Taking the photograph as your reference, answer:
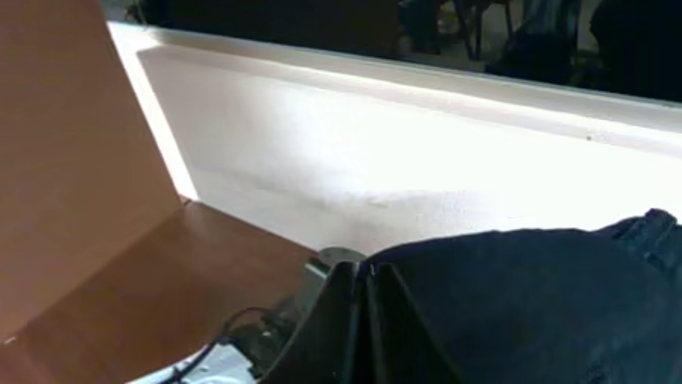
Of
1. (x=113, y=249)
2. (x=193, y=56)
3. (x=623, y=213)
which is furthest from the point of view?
(x=113, y=249)

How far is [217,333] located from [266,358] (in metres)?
0.437

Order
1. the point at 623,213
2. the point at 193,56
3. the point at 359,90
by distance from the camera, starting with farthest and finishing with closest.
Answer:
the point at 193,56
the point at 359,90
the point at 623,213

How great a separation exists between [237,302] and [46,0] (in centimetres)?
59.7

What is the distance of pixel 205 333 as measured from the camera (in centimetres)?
85.1

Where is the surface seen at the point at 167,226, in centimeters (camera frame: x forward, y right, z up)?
(111.1, -38.1, -7.6)

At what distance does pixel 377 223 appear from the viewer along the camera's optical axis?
0.785 m

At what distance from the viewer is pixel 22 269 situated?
88.7 cm

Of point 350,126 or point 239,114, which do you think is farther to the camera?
point 239,114

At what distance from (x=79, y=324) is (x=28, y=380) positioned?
0.372 feet

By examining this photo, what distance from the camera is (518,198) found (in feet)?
1.938

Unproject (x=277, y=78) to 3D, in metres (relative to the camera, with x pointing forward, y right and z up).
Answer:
(0.748, -0.096, 0.174)

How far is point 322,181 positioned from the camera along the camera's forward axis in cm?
81.4

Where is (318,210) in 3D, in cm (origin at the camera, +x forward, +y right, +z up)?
(86.9, -3.9, -3.1)

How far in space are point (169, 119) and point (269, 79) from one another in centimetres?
36.1

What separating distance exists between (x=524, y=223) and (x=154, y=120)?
775 millimetres

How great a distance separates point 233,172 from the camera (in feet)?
3.215

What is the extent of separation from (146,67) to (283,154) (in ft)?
1.147

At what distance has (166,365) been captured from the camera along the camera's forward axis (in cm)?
81.2

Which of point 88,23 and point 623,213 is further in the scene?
point 88,23

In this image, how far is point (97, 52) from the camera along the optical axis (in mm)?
900

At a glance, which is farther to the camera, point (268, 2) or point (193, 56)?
point (268, 2)

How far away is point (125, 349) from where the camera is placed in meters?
0.847
